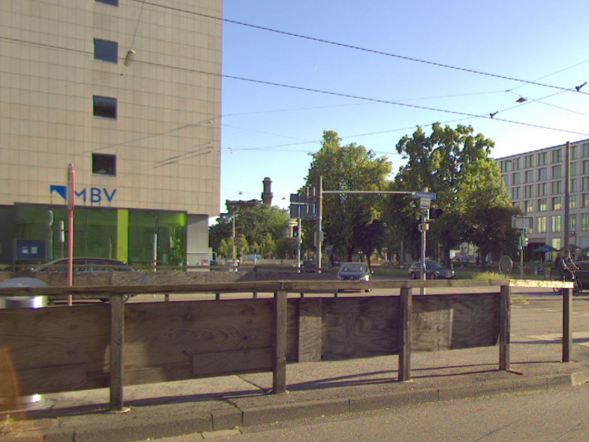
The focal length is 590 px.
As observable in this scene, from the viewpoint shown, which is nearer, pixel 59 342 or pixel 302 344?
pixel 59 342

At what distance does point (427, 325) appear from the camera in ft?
21.5

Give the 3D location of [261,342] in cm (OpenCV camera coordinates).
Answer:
(-30, 112, 580)

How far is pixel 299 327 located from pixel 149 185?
34.8 m

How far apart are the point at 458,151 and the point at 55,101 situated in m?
42.3

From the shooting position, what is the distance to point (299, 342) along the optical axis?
5938 millimetres

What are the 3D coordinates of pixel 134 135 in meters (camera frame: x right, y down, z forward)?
(-9.59, -4.95, 39.25)

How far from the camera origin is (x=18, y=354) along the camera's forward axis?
202 inches

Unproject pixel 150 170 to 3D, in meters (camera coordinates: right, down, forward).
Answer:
(-8.74, -2.94, 39.50)

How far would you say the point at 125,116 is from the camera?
39144mm

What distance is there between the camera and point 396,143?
67007 millimetres

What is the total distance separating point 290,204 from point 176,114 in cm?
1025

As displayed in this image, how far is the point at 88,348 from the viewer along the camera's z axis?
530 cm

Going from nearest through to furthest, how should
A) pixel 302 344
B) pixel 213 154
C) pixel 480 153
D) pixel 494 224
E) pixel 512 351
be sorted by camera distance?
pixel 302 344 < pixel 512 351 < pixel 213 154 < pixel 494 224 < pixel 480 153

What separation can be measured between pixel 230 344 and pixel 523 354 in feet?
14.0

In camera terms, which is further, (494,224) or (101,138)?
(494,224)

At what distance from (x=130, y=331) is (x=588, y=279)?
2147 centimetres

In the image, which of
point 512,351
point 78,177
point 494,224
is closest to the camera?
point 512,351

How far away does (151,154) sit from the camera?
39563mm

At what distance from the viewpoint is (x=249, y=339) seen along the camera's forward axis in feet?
19.0

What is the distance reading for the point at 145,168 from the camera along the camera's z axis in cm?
3941

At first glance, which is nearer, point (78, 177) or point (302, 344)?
point (302, 344)

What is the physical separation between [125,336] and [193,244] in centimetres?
3542
